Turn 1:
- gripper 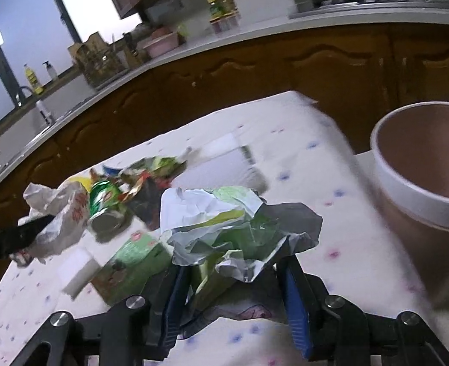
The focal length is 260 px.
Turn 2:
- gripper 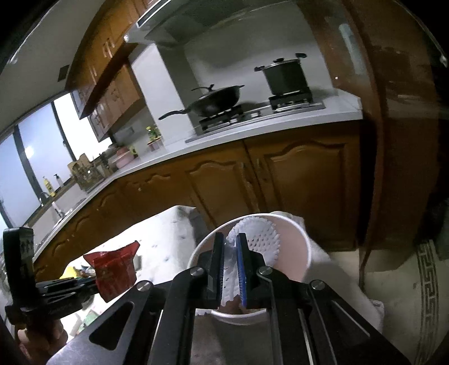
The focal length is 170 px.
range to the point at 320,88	79.9 centimetres
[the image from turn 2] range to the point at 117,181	137.9 centimetres
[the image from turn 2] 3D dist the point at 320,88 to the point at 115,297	121.7 centimetres
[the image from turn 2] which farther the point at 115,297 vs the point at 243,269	The point at 115,297
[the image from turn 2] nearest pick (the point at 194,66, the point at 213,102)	The point at 213,102
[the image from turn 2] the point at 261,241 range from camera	14.5 centimetres
